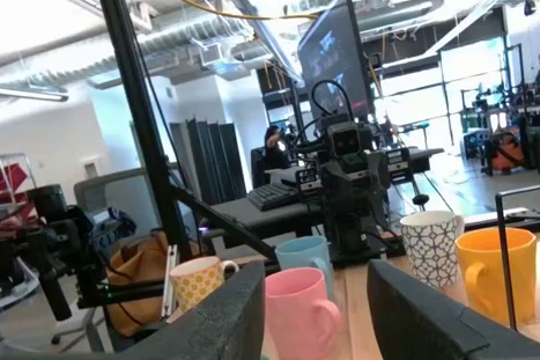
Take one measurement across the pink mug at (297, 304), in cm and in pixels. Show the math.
True size ≈ 12.0 cm
Edges: (285, 271), (318, 358)
Size in pixels = sqrt((318 - 285)^2 + (358 - 271)^2) = 93 px
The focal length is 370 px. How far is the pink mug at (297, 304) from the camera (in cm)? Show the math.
Distance from the camera = focal length * true size / size in pixels = 370 * 12.0 / 93 = 47.7 cm
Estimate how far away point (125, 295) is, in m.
0.864
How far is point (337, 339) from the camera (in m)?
0.493
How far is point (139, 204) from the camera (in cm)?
121.6
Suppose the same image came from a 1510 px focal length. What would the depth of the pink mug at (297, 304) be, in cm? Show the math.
Distance from the camera = focal length * true size / size in pixels = 1510 * 12.0 / 93 = 194.8 cm
